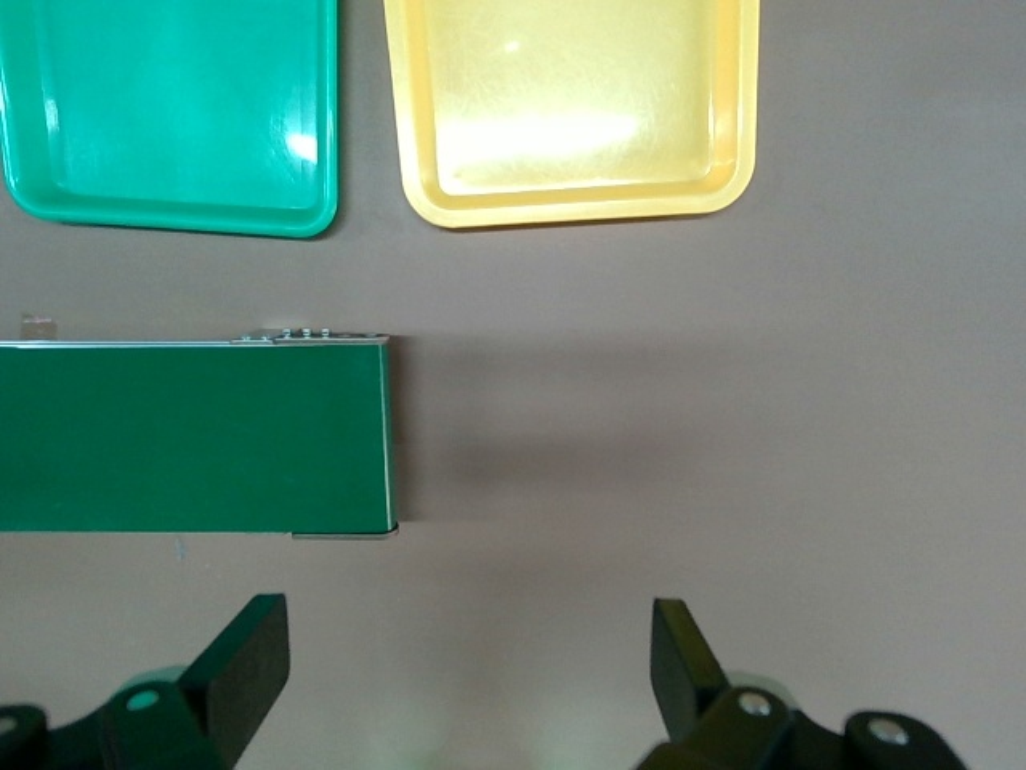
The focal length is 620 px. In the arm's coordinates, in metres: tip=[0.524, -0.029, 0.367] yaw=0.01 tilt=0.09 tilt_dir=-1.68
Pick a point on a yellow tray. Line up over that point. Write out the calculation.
Yellow tray: pixel (547, 111)
Where the gripper would land: (504, 368)
Gap right in the image ≈ 0.038 m
Gap up in the image ≈ 0.202 m
Image right, in the arm's axes = (cos(yaw), sin(yaw)) = (cos(0.01), sin(0.01)) = (1.000, 0.010)
Image up, in the arm's axes = (-sin(yaw), cos(yaw)) = (-0.010, 1.000)
Move = gap right × image right + gap up × image up = 0.038 × (1.000, 0.010) + 0.202 × (-0.010, 1.000) = (0.036, 0.202) m
Target = tip + move = (0.524, -0.029) + (0.036, 0.202) = (0.560, 0.173) m
Length of the move = √(0.036² + 0.202²) = 0.205 m
Lined up already (within 0.02 m)? 0.205 ≥ 0.02, so no
